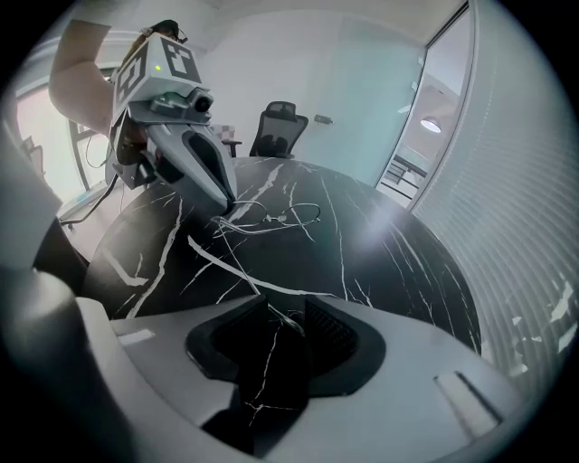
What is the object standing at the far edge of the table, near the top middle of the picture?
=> An office chair
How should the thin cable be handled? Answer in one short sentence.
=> Grip it gently and move it slowly so it doesn't get yanked or knotted.
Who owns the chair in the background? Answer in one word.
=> Unknown
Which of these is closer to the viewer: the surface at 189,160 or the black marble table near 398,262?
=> Of the surface at 189,160 and the black marble table near 398,262, nearest the camera position is the surface at 189,160.
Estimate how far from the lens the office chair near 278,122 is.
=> The scene depth at the office chair near 278,122 is 46.6 inches.
